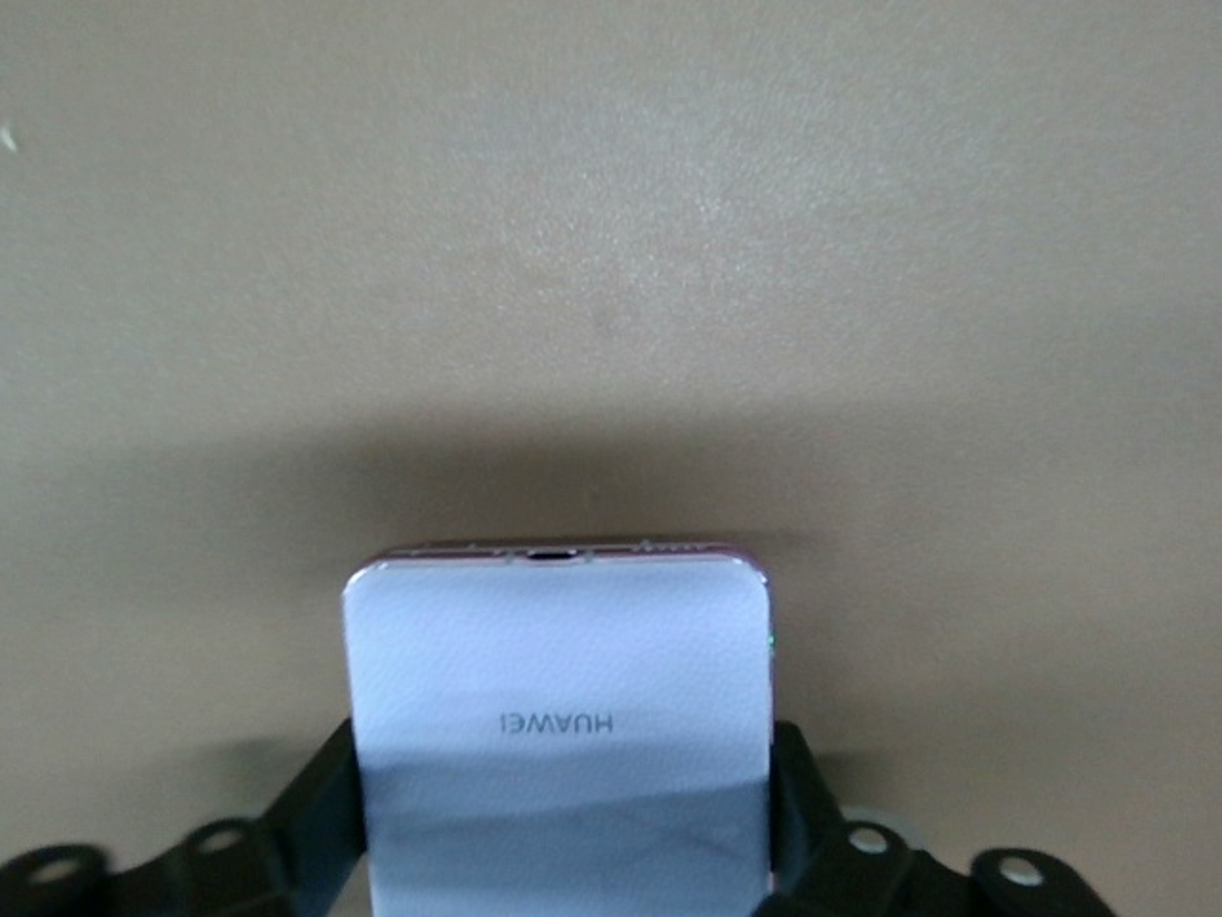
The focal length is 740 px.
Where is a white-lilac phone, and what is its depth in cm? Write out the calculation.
Pixel: (562, 705)
Endpoints: (356, 729), (770, 729)
Size in pixels = 770 - 356 = 414 px
Real size: about 7.0 cm
Depth = focal length * real size / size in pixels = 740 * 7.0 / 414 = 12.5 cm
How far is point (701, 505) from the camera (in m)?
0.135
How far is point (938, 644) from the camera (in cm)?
13.8
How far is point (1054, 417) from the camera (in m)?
0.132
